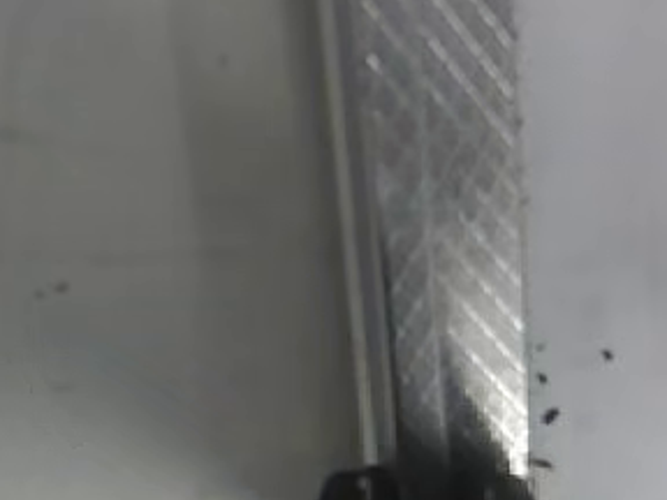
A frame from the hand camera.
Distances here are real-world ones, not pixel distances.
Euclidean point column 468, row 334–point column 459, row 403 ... 7mm
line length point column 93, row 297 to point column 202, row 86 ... 23mm
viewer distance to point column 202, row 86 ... 110mm
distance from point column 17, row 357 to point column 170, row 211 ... 20mm
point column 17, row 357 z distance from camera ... 113mm
